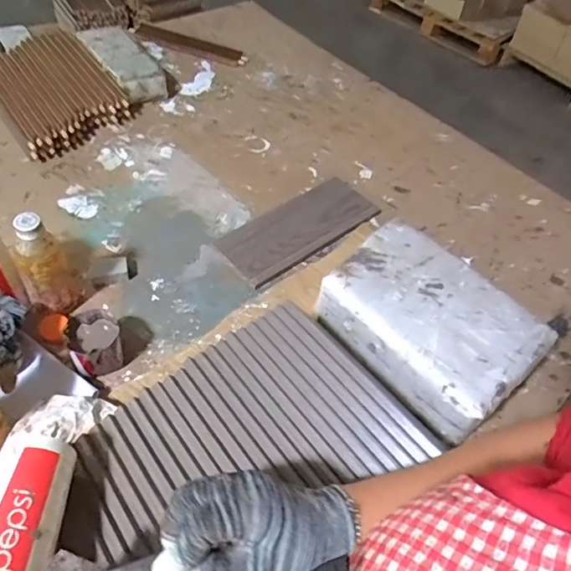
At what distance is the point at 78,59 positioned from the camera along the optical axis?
1.028m

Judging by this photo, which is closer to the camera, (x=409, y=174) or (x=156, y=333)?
(x=156, y=333)

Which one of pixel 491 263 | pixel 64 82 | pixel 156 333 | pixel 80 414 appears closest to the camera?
pixel 80 414

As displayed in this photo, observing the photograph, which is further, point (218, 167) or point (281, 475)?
point (218, 167)

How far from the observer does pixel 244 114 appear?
1.075 m

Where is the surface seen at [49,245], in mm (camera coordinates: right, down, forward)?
(-295, -50, 614)

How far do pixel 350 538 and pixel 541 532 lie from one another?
0.639 feet

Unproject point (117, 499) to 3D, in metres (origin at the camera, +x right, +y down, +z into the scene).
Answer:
(-0.156, 0.198, 0.454)

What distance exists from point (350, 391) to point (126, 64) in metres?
0.842

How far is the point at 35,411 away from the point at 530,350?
0.607m

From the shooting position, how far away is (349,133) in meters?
1.084

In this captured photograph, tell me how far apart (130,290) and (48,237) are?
16.8 centimetres

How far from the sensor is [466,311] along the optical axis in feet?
2.124

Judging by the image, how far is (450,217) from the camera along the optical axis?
944mm

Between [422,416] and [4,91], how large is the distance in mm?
947

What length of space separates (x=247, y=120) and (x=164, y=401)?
0.726m

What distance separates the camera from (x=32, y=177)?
0.870 meters

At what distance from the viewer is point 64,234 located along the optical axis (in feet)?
2.629

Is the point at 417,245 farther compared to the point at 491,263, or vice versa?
the point at 491,263

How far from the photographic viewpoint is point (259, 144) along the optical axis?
1.028m

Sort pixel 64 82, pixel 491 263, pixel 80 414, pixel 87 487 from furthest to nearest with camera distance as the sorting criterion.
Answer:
1. pixel 64 82
2. pixel 491 263
3. pixel 80 414
4. pixel 87 487

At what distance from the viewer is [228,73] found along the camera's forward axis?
1195 mm

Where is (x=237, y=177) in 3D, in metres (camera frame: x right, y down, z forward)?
(-0.095, -0.211, 0.963)
